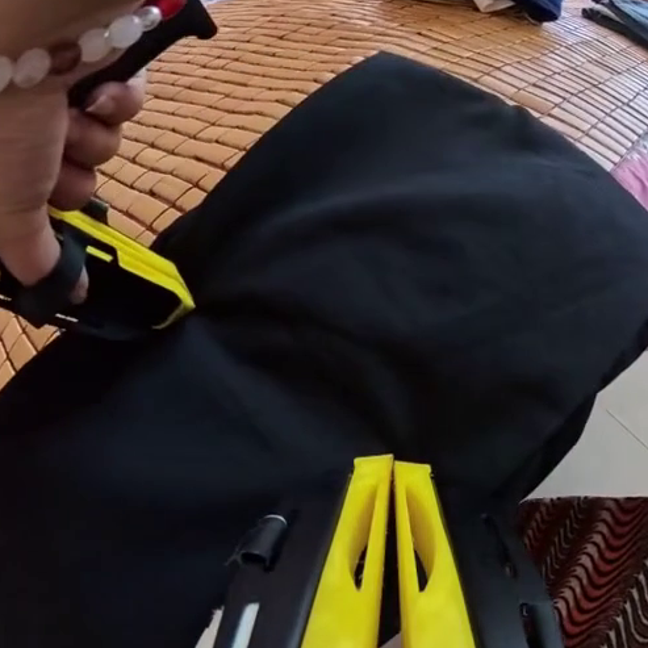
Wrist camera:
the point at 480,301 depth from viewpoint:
171 mm
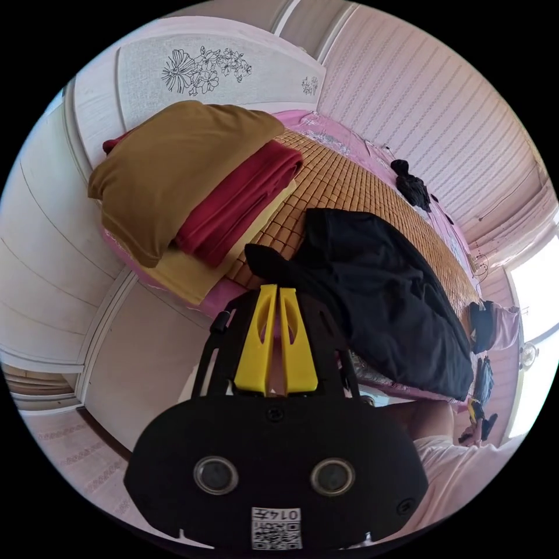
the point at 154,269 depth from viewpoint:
178 mm
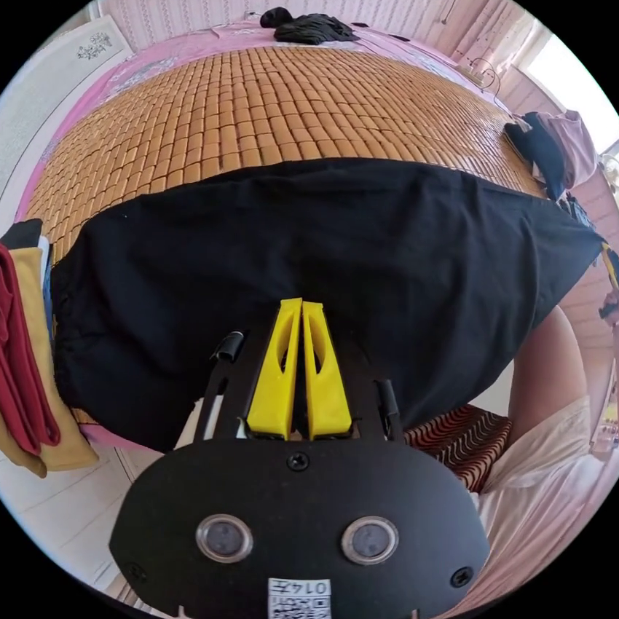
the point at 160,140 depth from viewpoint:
189 mm
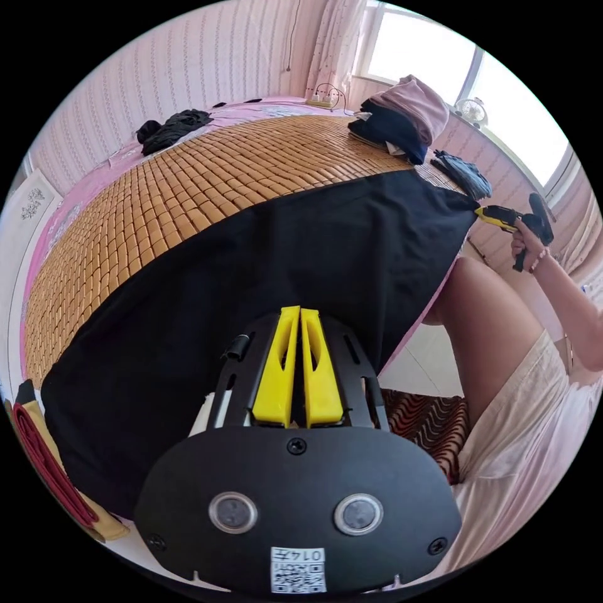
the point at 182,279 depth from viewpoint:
163 mm
